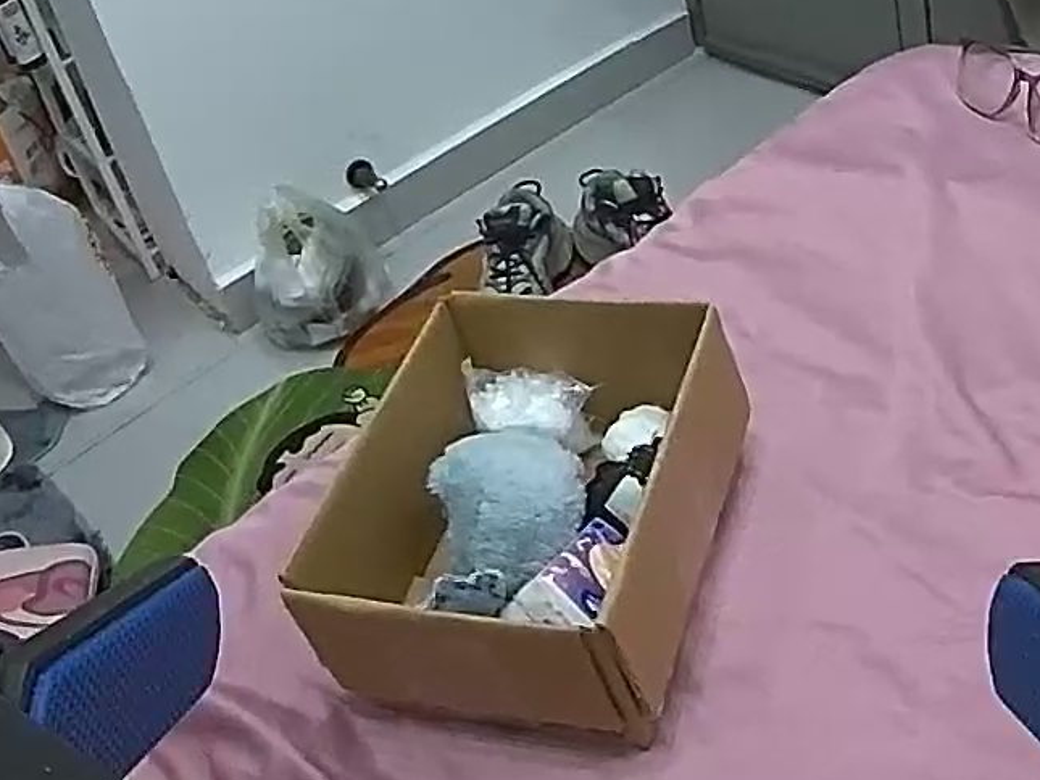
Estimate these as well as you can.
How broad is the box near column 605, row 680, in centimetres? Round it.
Approx. 18 cm
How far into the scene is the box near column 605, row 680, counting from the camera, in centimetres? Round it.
Approx. 47 cm
